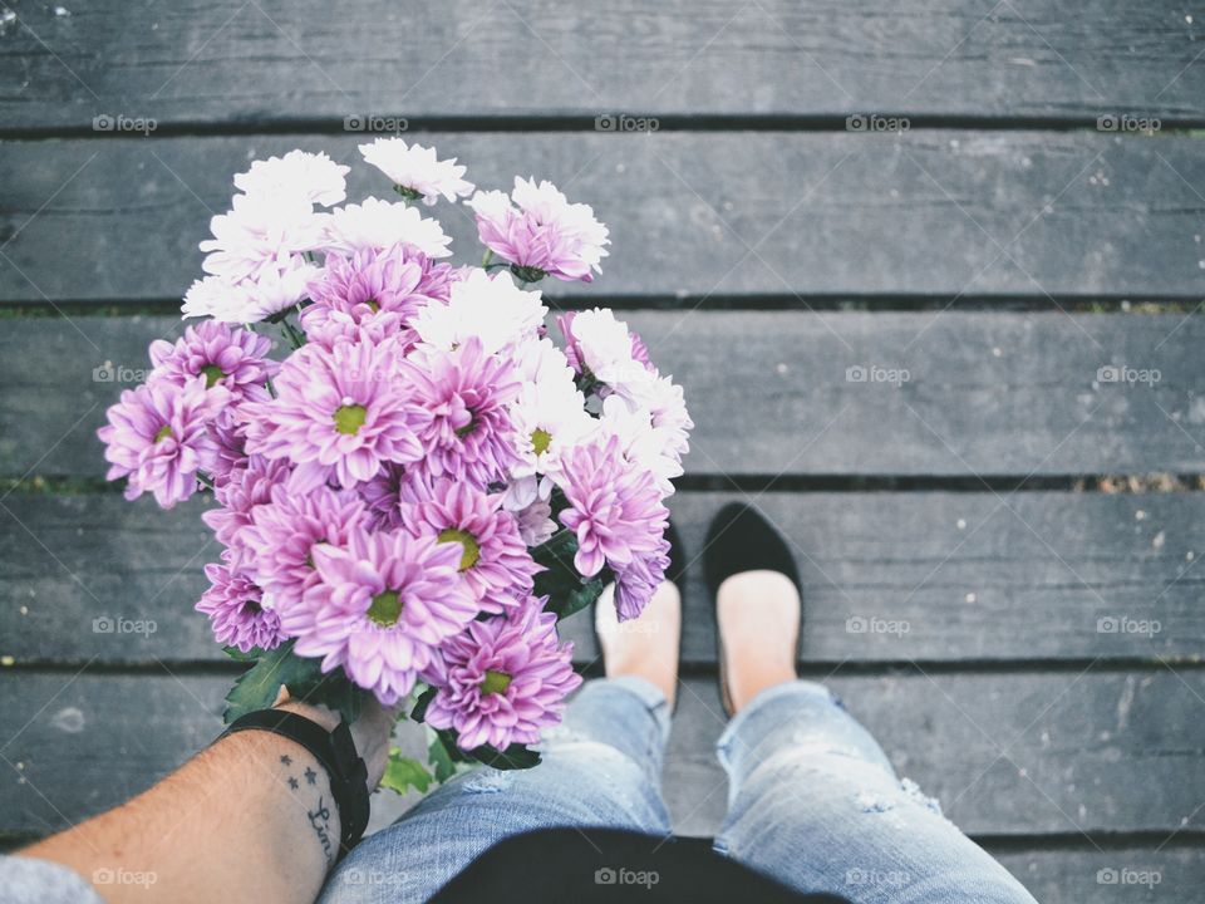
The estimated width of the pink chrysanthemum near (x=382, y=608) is 2.8 inches.
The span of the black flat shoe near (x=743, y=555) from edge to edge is 3.5 inches.
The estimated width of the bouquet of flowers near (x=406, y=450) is 11.1 inches.
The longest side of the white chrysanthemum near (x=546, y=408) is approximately 2.3 inches.
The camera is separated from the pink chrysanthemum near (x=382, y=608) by 16.7 inches.
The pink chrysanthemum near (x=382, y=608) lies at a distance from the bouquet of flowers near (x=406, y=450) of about 2.6 inches.
